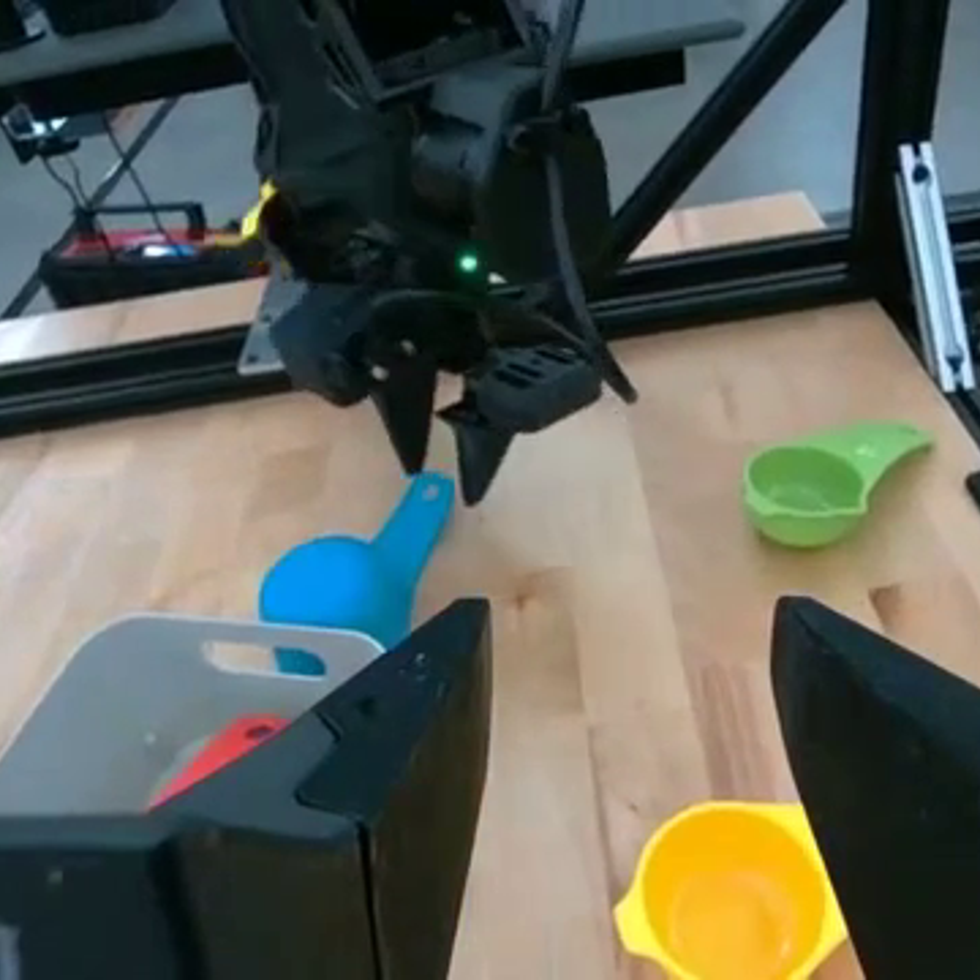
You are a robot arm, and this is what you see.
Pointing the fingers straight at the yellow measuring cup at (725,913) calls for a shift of 5 centimetres right and 19 centimetres down.
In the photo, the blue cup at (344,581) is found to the left of the gripper.
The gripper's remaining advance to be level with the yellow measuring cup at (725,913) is 15 centimetres.
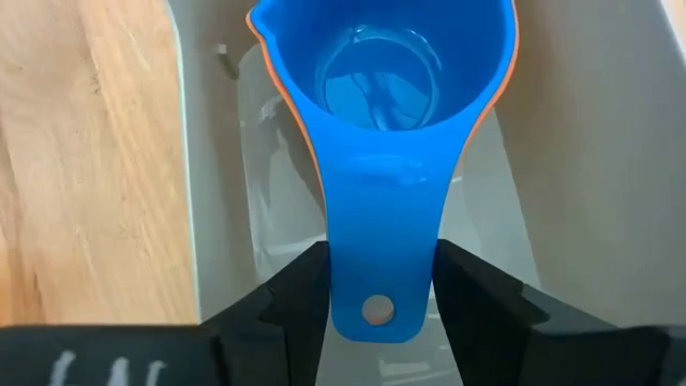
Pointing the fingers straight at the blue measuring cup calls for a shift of 1 centimetre right and 5 centimetres up.
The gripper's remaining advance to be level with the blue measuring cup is 4 centimetres.
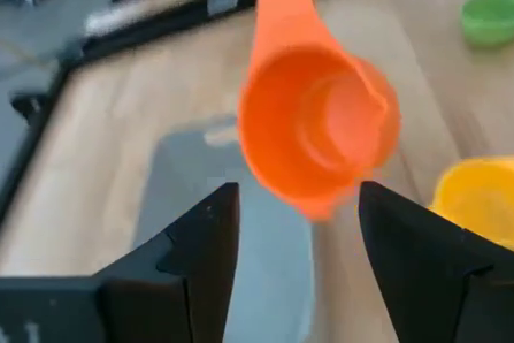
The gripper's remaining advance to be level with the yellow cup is 15 centimetres.
